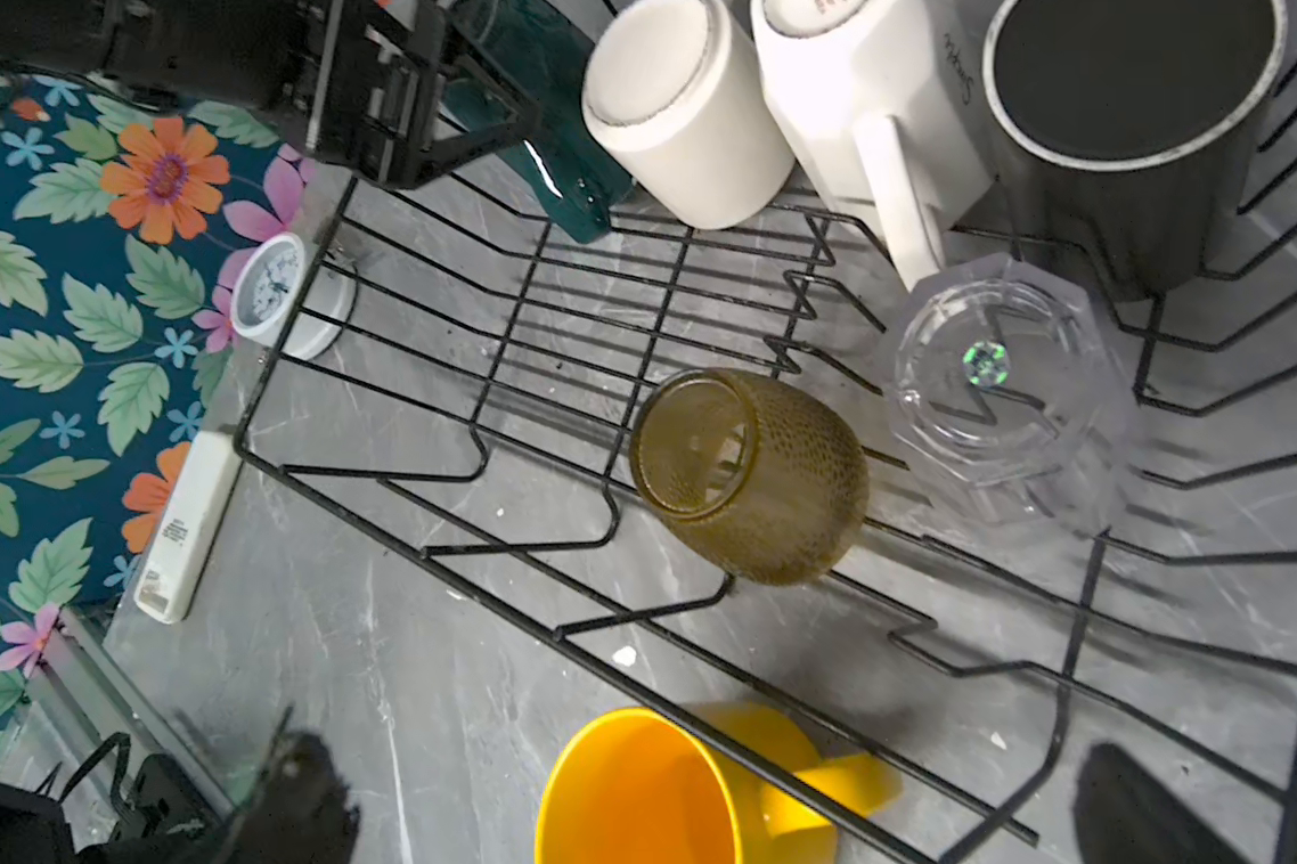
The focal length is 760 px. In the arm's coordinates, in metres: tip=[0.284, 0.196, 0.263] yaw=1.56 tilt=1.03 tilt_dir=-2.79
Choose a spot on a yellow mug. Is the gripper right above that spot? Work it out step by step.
Yellow mug: at (686, 861)
Spot straight below the gripper: (1035, 758)
Error right in the image ≈ -0.144 m
Error up in the image ≈ -0.036 m
Image right, in the arm's axes = (cos(yaw), sin(yaw)) = (cos(1.56), sin(1.56)) = (0.011, 1.000)
Image up, in the arm's axes = (-sin(yaw), cos(yaw)) = (-1.000, 0.011)
Move = error right × image right + error up × image up = -0.144 × (0.011, 1.000) + (-0.036) × (-1.000, 0.011) = (0.034, -0.144) m
Goal = tip + move = (0.284, 0.196) + (0.034, -0.144) = (0.318, 0.052) m
Length of the move = √(0.034² + (-0.144)²) = 0.148 m
Lined up (within 0.02 m)? 0.148 ≥ 0.02, so no
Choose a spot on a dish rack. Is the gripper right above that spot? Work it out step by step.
Dish rack: at (511, 337)
Spot straight below the gripper: (1035, 758)
Error right in the image ≈ -0.271 m
Error up in the image ≈ 0.229 m
Image right, in the arm's axes = (cos(yaw), sin(yaw)) = (cos(1.56), sin(1.56)) = (0.011, 1.000)
Image up, in the arm's axes = (-sin(yaw), cos(yaw)) = (-1.000, 0.011)
Move = error right × image right + error up × image up = -0.271 × (0.011, 1.000) + 0.229 × (-1.000, 0.011) = (-0.232, -0.268) m
Goal = tip + move = (0.284, 0.196) + (-0.232, -0.268) = (0.052, -0.072) m
Length of the move = √((-0.232)² + (-0.268)²) = 0.354 m
Lined up (within 0.02 m)? 0.354 ≥ 0.02, so no
